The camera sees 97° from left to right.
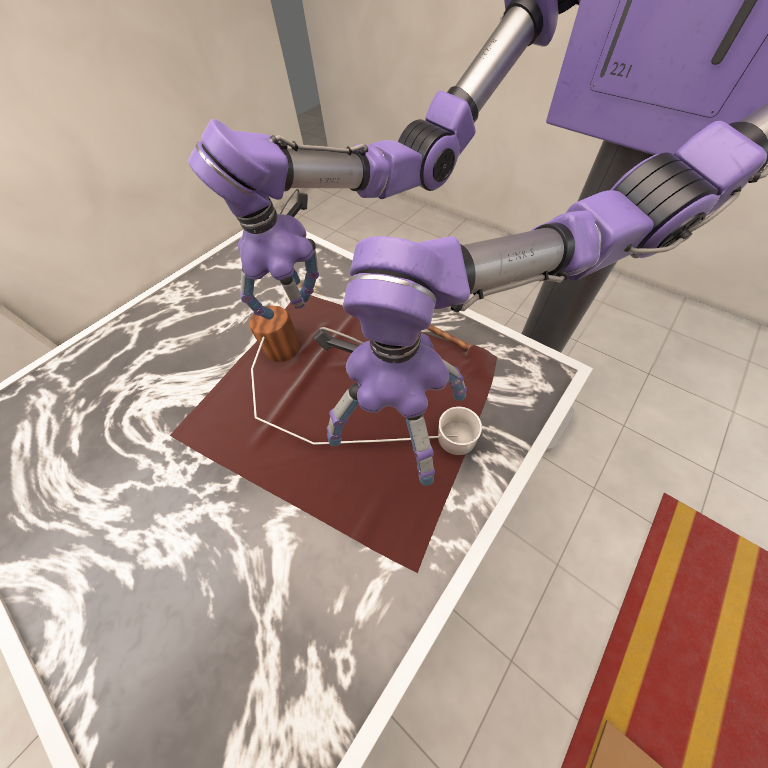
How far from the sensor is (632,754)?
3.147 ft

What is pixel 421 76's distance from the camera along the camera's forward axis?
198.1 centimetres

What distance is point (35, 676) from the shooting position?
53.8cm

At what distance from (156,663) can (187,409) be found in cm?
47.8

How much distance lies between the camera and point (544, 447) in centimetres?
69.3

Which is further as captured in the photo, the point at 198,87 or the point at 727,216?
the point at 198,87

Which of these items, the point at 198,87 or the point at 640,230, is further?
the point at 198,87

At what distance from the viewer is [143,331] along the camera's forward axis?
951 mm

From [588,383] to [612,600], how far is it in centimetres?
90.7

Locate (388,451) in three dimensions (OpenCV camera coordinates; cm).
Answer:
(1.0, 14.3, 71.5)

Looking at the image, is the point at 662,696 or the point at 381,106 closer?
the point at 662,696

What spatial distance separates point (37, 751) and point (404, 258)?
1818mm

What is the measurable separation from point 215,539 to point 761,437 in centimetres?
209.4

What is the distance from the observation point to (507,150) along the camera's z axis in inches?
77.22

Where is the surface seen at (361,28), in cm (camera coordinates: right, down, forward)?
(-13.4, -211.5, 200.9)

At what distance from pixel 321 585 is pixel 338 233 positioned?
7.655ft

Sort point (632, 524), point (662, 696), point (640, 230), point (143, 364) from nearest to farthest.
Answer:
point (640, 230)
point (143, 364)
point (662, 696)
point (632, 524)

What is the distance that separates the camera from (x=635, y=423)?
4.957ft

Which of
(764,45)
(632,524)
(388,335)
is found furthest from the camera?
(632,524)

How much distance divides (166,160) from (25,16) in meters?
0.646

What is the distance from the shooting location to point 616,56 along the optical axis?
22.26 inches

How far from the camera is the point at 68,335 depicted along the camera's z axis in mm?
1991

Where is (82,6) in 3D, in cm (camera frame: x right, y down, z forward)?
(-128.1, -160.4, 143.5)
